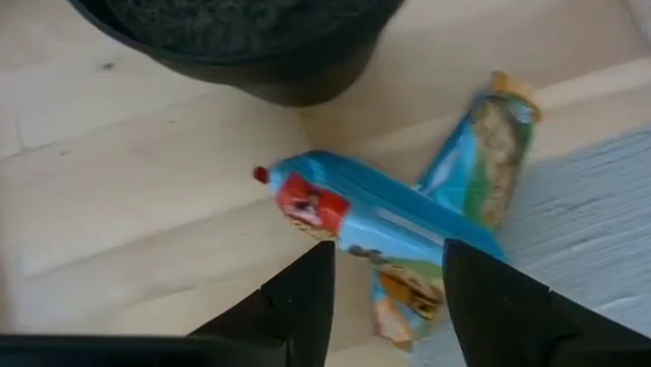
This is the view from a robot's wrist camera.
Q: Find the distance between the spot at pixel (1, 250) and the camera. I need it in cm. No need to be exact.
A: The spot at pixel (1, 250) sits about 20 cm away.
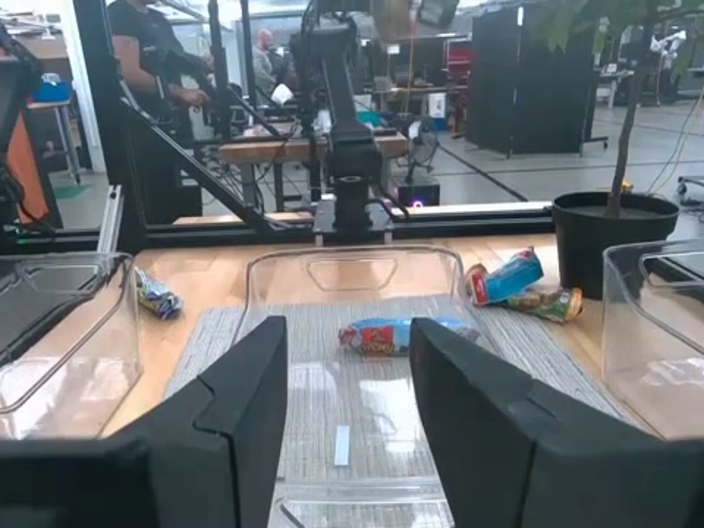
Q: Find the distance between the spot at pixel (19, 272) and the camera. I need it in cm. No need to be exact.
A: The spot at pixel (19, 272) sits about 49 cm away.
